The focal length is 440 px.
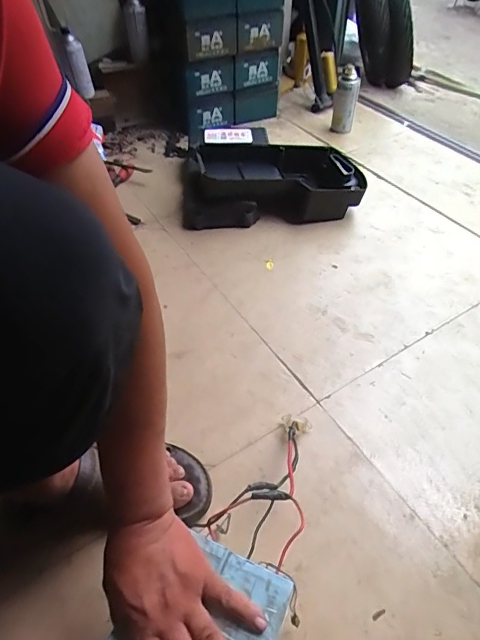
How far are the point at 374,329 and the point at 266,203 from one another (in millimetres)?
427

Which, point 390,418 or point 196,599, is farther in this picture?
point 390,418

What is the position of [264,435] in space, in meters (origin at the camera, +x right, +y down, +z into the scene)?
(0.038, 0.180, 0.686)

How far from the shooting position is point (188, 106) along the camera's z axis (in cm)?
130.8

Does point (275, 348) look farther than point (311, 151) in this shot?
No

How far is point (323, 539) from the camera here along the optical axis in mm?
584

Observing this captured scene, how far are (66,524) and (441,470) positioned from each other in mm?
529

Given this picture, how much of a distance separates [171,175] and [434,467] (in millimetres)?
979

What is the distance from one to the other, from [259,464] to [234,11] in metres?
1.18

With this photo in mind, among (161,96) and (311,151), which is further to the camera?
(161,96)

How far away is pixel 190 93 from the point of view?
50.72 inches

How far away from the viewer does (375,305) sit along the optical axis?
86.5 cm

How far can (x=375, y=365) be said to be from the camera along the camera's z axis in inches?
30.23

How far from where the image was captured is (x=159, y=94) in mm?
1320

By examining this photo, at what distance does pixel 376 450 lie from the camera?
0.66 m

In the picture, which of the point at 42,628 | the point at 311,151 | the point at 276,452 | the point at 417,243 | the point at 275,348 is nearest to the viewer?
the point at 42,628

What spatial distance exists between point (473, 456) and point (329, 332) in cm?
30.3

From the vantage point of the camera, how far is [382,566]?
561mm

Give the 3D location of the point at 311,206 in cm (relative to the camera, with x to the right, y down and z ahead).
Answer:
(16.9, -26.8, 103.6)

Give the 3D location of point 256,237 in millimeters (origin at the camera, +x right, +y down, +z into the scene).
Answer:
(37, -191, 1015)

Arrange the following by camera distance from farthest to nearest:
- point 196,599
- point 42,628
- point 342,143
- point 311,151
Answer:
point 342,143
point 311,151
point 42,628
point 196,599

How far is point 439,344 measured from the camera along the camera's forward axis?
31.75 inches

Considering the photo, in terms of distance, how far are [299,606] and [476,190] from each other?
1.09 meters
